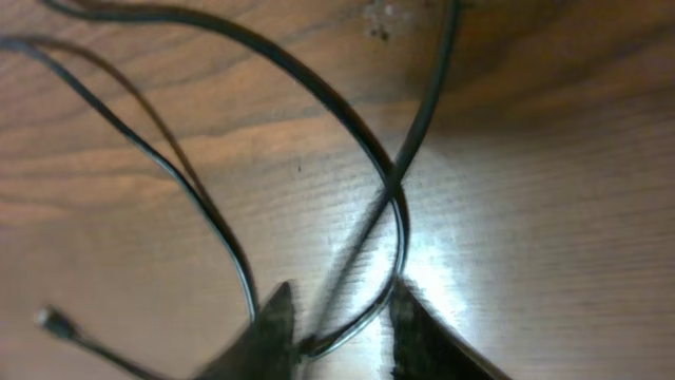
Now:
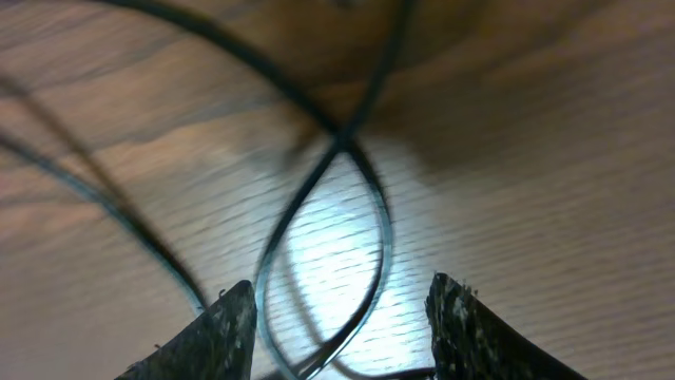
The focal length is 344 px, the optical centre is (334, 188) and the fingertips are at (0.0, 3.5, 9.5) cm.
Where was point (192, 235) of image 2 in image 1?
[244, 216]
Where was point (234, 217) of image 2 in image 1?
[278, 206]
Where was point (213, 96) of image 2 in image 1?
[271, 104]
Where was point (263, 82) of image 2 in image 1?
[311, 96]
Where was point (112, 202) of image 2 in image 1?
[187, 180]
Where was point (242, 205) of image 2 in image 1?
[285, 197]
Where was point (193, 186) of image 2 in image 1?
[248, 176]
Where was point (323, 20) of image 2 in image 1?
[365, 48]
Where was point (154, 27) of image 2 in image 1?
[233, 47]
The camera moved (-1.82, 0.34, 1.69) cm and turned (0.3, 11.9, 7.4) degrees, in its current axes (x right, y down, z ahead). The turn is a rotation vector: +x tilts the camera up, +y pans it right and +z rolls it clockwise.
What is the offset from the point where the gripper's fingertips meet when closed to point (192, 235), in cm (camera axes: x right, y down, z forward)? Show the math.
Same point in image 1: (244, 216)
Lens distortion: small
Without the rotation = (244, 216) rotated by (-0.3, -11.9, -7.4) degrees = (167, 237)
Disparity in x = 167 - 192 = -25 px
Pixels from centre = 167 - 334 = -167 px
Depth = (focal length * move right - pixels from centre * move ahead) / disparity = (344 * (-1.82) - (-167) * 1.69) / (-25) = (-626.08 - (-282.23)) / (-25) = -343.85 / (-25) = 13.8 cm
Right of the camera = (x - centre x) * depth / focal length = (192 - 334) * 13.8 / 344 = -5.7 cm
Down from the camera = (y - centre y) * depth / focal length = (235 - 188) * 13.8 / 344 = 1.9 cm
From the fingertips = (right, down, depth) - fingertips = (-5.7, 1.9, 13.8) - (0.0, 3.5, 9.5) = (-5.7, -1.6, 4.3) cm
Between the fingers? no
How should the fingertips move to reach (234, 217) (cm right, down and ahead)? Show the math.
Same point in image 1: (278, 206)
Lens distortion: small
Without the rotation = (278, 206) rotated by (-0.3, -11.9, -7.4) degrees = (204, 221)
Disparity in x = 204 - 234 = -30 px
Pixels from centre = 204 - 334 = -130 px
Depth = (focal length * move right - pixels from centre * move ahead) / disparity = (344 * (-1.82) - (-130) * 1.69) / (-30) = (-626.08 - (-219.7)) / (-30) = -406.38 / (-30) = 13.5 cm
Right of the camera = (x - centre x) * depth / focal length = (234 - 334) * 13.5 / 344 = -3.9 cm
Down from the camera = (y - centre y) * depth / focal length = (217 - 188) * 13.5 / 344 = 1.1 cm
From the fingertips = (right, down, depth) - fingertips = (-3.9, 1.1, 13.5) - (0.0, 3.5, 9.5) = (-3.9, -2.4, 4.0) cm
Between the fingers? no
